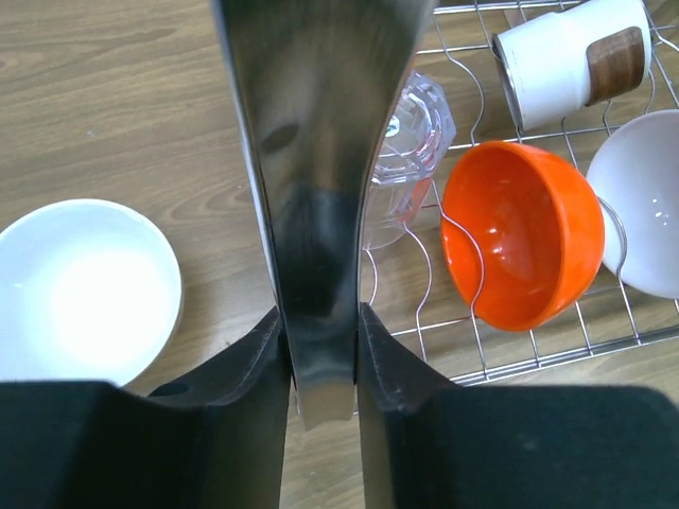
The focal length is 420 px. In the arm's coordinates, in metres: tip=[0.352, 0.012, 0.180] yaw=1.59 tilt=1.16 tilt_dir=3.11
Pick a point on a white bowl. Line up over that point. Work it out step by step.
White bowl: pixel (632, 174)
Going straight down, the gripper lands at: (324, 312)
Error right in the image ≈ 0.199 m
Error up in the image ≈ 0.100 m
Image right, in the arm's axes = (cos(yaw), sin(yaw)) = (cos(1.59), sin(1.59)) = (-0.019, 1.000)
Image up, in the arm's axes = (-sin(yaw), cos(yaw)) = (-1.000, -0.019)
Move = error right × image right + error up × image up = 0.199 × (-0.019, 1.000) + 0.100 × (-1.000, -0.019) = (-0.104, 0.197) m
Goal = tip + move = (0.352, 0.012) + (-0.104, 0.197) = (0.248, 0.209) m
Length of the move = √((-0.104)² + 0.197²) = 0.223 m
Already lined up (within 0.02 m)? 0.223 ≥ 0.02, so no
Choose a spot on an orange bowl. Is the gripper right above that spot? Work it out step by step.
Orange bowl: pixel (528, 209)
Going straight down, the gripper lands at: (324, 312)
Error right in the image ≈ 0.131 m
Error up in the image ≈ 0.078 m
Image right, in the arm's axes = (cos(yaw), sin(yaw)) = (cos(1.59), sin(1.59)) = (-0.019, 1.000)
Image up, in the arm's axes = (-sin(yaw), cos(yaw)) = (-1.000, -0.019)
Move = error right × image right + error up × image up = 0.131 × (-0.019, 1.000) + 0.078 × (-1.000, -0.019) = (-0.080, 0.130) m
Goal = tip + move = (0.352, 0.012) + (-0.080, 0.130) = (0.272, 0.142) m
Length of the move = √((-0.080)² + 0.130²) = 0.153 m
Lined up (within 0.02 m)? 0.153 ≥ 0.02, so no
